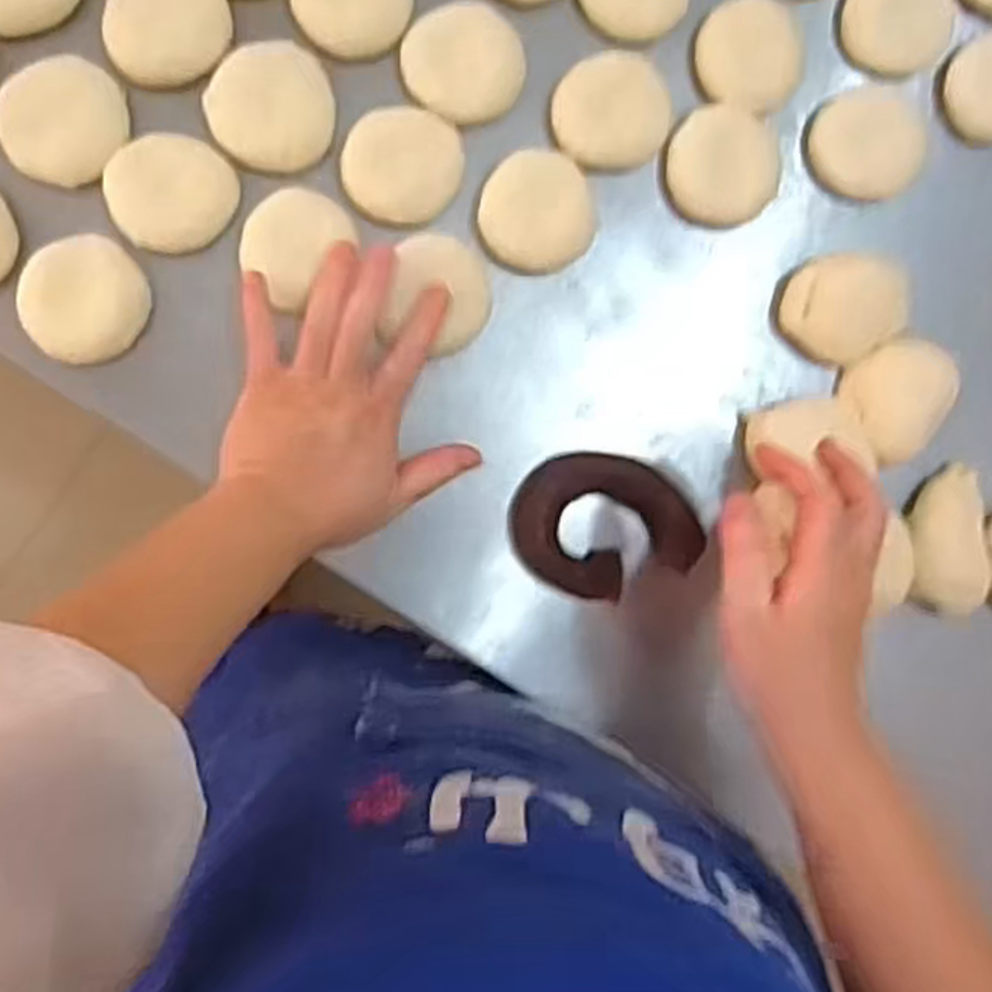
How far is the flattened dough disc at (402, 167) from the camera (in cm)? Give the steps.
Opposite edges: (338, 165), (465, 165)
Actual span ~ 7.3 cm
Span in the image = 465 - 338 = 127 px
Focal length ~ 1020 px
Distance = focal length * actual span / span in the image = 1020 * 7.3 / 127 = 58.6 cm
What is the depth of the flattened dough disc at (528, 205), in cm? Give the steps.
Opposite edges: (535, 148), (535, 276)
Actual span ~ 7.5 cm
Span in the image = 276 - 148 = 128 px
Distance = focal length * actual span / span in the image = 1020 * 7.5 / 128 = 59.8 cm
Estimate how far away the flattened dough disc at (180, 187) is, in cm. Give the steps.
Opposite edges: (101, 192), (241, 192)
Actual span ~ 7.8 cm
Span in the image = 241 - 101 = 140 px
Distance = focal length * actual span / span in the image = 1020 * 7.8 / 140 = 56.8 cm
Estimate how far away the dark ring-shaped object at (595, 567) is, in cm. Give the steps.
Opposite edges: (507, 527), (705, 528)
Actual span ~ 11.6 cm
Span in the image = sqrt((705 - 507)**2 + (528 - 527)**2) = 198 px
Distance = focal length * actual span / span in the image = 1020 * 11.6 / 198 = 59.8 cm
